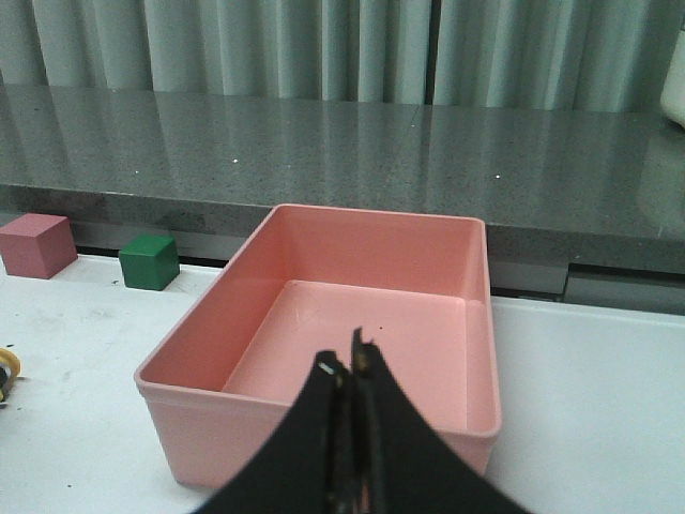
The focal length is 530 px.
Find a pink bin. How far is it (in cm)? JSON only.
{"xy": [319, 272], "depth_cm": 63.8}
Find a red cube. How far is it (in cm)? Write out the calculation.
Position in the image: (36, 241)
Opposite edges: (38, 214), (38, 277)
Apparent size = 277 - 214 = 63 px
True size ≈ 8.3 cm
Depth = focal length × true size / apparent size = 530 × 8.3 / 63 = 69.8 cm
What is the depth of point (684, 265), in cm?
56.1
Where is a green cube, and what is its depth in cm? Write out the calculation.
Position in the image: (148, 259)
Opposite edges: (143, 235), (154, 289)
Apparent size = √((154 - 143)² + (289 - 235)²) = 55 px
True size ≈ 7.1 cm
Depth = focal length × true size / apparent size = 530 × 7.1 / 55 = 68.4 cm
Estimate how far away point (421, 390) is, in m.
0.482
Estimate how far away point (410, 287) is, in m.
0.623
